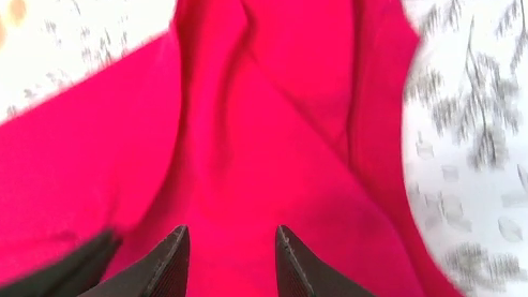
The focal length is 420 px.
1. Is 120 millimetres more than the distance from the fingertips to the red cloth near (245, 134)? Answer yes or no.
yes
